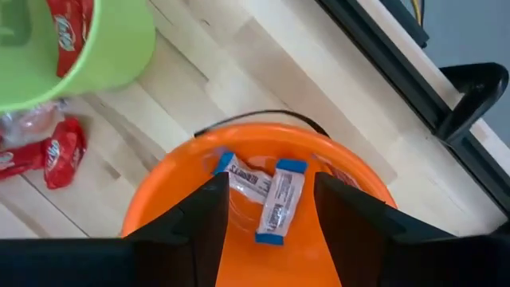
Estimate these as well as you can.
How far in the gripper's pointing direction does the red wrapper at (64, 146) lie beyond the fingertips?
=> Roughly 15.3 centimeters.
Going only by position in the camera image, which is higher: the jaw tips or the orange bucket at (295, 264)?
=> The jaw tips.
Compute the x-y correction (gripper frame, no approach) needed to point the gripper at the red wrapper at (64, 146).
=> 20.8 centimeters left; 4.2 centimeters down.
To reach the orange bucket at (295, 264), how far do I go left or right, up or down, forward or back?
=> 2.8 centimeters right; 13.4 centimeters down; 9.0 centimeters forward.
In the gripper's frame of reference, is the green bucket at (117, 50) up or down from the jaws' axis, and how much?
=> 5.3 centimeters up.
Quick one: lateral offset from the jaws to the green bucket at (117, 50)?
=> 10.8 centimeters left.
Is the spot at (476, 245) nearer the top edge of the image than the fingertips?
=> No.
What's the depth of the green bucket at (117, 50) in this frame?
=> Roughly 18.5 centimeters.
